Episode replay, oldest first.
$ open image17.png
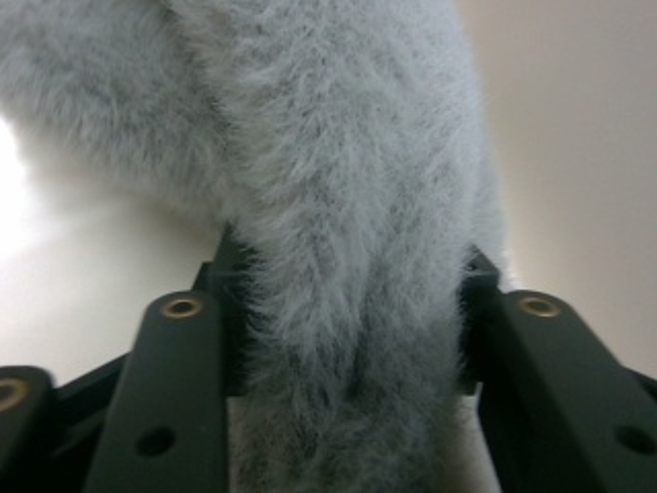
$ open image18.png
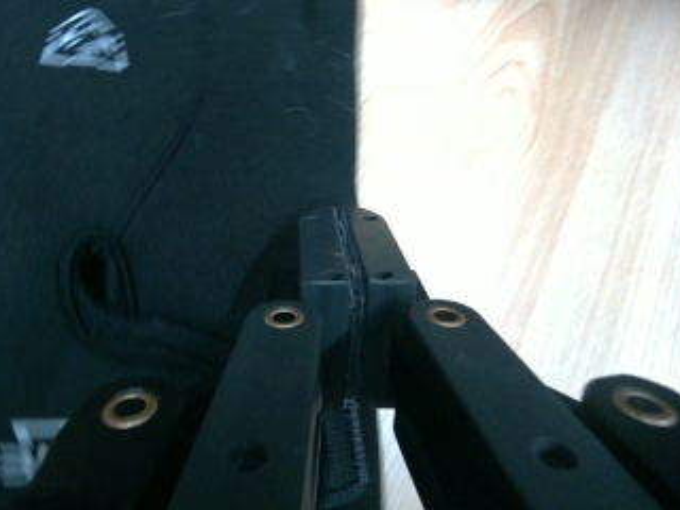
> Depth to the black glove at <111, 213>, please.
0.098 metres
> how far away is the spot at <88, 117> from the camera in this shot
0.105 metres
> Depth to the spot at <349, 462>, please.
0.089 metres
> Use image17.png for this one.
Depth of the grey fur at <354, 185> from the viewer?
0.078 metres
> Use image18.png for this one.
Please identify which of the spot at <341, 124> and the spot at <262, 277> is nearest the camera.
the spot at <262, 277>
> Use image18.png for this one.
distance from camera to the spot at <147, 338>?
0.094 metres
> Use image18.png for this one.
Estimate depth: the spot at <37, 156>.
0.097 metres
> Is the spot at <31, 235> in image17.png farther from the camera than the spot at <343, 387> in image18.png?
yes
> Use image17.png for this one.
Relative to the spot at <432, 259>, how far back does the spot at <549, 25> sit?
0.132 metres
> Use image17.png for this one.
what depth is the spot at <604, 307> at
0.203 metres
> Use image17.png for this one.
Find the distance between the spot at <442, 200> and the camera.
0.082 metres
